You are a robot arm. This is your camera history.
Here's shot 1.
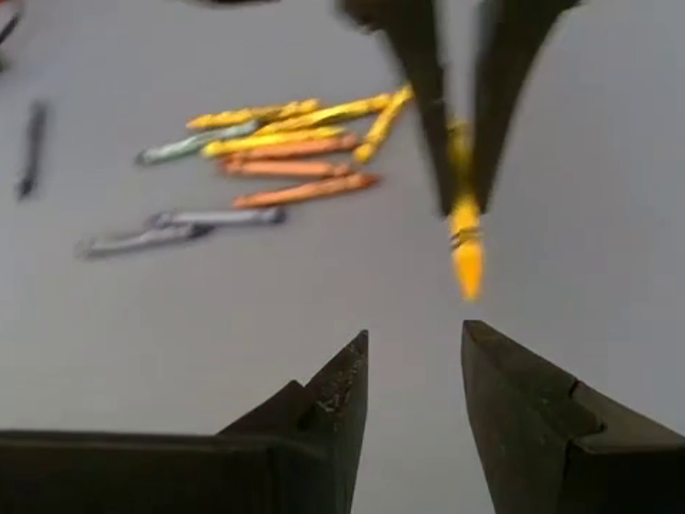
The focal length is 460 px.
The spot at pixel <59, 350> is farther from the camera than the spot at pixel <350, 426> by 21.3 cm.
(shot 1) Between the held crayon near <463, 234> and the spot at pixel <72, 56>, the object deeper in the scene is the spot at pixel <72, 56>.
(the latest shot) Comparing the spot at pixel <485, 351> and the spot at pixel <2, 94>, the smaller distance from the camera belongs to the spot at pixel <485, 351>.
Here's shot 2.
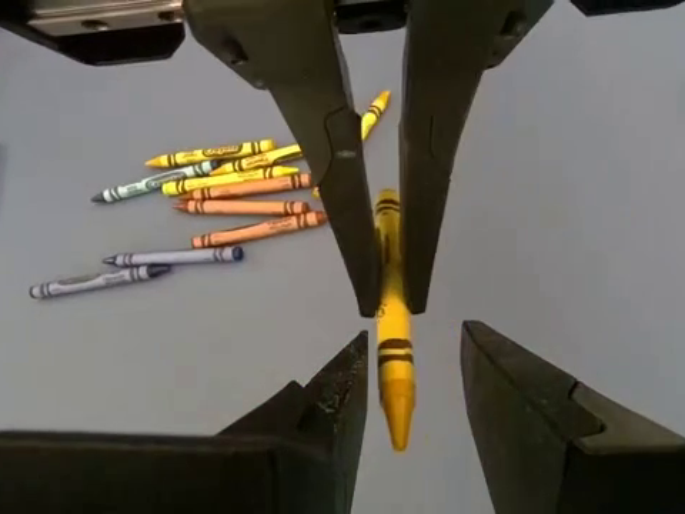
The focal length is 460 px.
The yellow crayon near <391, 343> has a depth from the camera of 10.6 cm.
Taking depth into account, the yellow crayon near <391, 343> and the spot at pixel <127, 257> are 23.8 cm apart.
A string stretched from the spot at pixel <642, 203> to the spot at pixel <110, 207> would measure 33.0 cm.
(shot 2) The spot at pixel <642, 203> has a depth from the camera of 24.4 cm.
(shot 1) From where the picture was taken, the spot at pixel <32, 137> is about 35.7 cm away.
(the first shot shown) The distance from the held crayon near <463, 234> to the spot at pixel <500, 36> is 6.1 cm.
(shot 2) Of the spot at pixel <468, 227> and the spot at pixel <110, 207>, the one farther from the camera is the spot at pixel <110, 207>.
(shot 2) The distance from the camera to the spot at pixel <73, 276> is 30.1 cm.
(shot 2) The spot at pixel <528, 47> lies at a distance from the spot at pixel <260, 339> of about 25.8 cm.
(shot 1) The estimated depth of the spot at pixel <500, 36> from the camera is 13.3 cm.
